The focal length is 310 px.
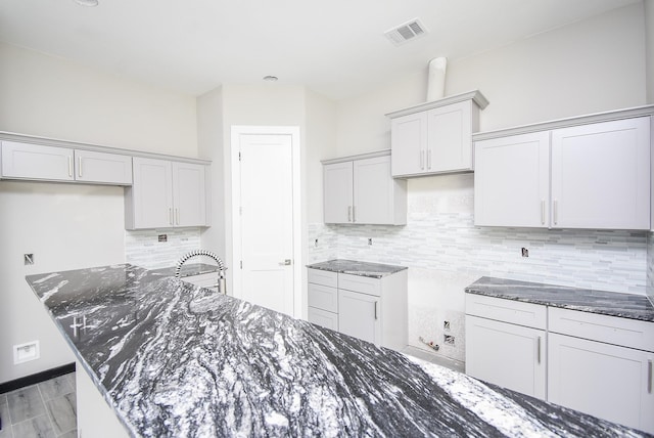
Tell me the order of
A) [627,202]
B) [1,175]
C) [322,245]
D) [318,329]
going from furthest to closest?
[322,245]
[1,175]
[627,202]
[318,329]

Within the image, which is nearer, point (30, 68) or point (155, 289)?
point (155, 289)

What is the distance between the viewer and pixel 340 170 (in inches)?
147

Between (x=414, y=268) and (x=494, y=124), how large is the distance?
5.37 feet

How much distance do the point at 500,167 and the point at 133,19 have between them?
3145mm

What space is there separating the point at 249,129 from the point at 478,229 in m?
2.66

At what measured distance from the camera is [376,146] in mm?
3824

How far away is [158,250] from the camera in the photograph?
3.61 m

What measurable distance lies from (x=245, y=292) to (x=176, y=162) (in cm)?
166

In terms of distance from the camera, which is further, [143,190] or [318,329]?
[143,190]

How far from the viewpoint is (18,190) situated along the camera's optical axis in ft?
9.07

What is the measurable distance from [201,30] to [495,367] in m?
3.57

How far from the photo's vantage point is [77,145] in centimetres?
281

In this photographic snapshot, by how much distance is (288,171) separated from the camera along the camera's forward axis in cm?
365

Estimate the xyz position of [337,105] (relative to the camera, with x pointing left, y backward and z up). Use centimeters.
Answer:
(-14, -420, 151)

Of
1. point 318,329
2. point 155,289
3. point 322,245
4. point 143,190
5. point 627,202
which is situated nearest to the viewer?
point 318,329

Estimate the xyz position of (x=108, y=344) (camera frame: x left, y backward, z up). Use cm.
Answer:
(74, -106, -42)

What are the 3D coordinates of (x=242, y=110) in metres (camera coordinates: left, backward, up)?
(0.96, -3.59, 1.25)

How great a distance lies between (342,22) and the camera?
2.52 meters

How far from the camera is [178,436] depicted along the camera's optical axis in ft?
2.02

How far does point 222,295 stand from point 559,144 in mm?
2547

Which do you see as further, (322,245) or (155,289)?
(322,245)

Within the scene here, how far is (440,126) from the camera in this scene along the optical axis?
112 inches
